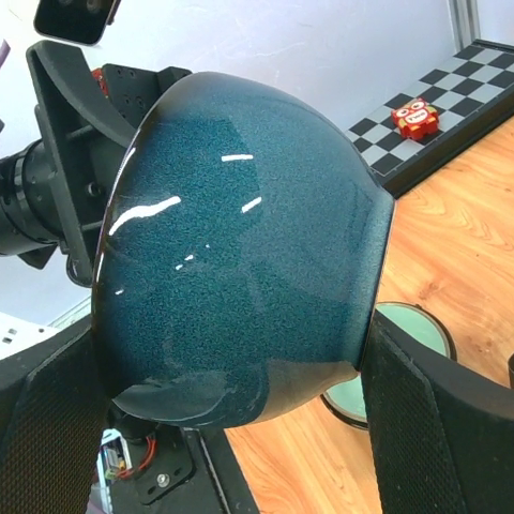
- Find the depth of the teal bowl. Give it in millimeters.
- 112 mm
- Before I pick it up, is the teal bowl wider than 150 mm? Answer yes or no.
- no
